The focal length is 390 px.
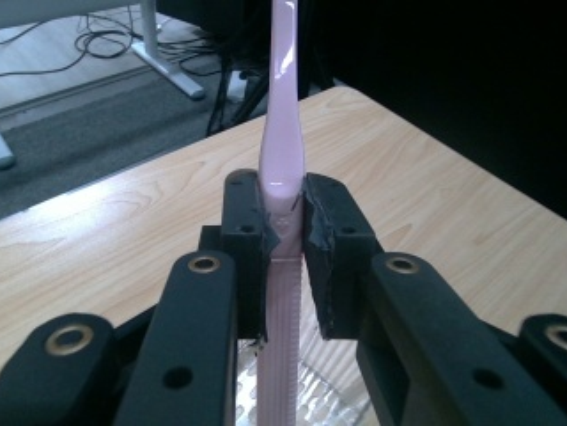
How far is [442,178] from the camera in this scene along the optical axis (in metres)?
0.438

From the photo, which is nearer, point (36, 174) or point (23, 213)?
point (23, 213)

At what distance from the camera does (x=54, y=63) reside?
1.547m

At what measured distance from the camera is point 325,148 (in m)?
0.443

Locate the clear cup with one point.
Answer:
[325, 391]

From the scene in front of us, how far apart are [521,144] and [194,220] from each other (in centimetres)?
64.9

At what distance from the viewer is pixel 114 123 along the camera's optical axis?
1.363 metres

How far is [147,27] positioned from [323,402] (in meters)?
1.689

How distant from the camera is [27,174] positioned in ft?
3.738

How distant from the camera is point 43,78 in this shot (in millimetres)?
1466

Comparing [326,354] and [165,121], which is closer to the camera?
[326,354]

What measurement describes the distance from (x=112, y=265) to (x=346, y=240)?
26.8 centimetres

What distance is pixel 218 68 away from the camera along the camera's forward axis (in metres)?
1.725

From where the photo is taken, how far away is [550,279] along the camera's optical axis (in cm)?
36.6

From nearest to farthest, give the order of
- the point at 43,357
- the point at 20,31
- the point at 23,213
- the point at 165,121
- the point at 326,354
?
the point at 43,357 → the point at 326,354 → the point at 23,213 → the point at 165,121 → the point at 20,31

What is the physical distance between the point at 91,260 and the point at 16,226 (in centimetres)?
7.5

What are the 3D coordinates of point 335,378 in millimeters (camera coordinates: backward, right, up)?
(-271, 36, -116)

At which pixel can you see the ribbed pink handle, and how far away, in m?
[280,231], 0.098 m

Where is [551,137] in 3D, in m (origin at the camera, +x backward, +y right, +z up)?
(-0.683, 0.455, 0.128)
